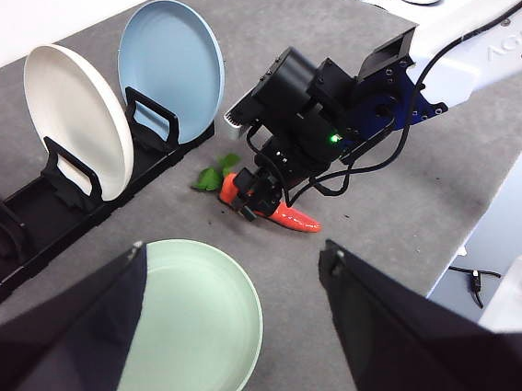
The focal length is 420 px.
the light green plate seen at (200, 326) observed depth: 17.9 in
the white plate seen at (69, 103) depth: 21.4 in
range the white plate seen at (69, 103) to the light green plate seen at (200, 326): 12.8 in
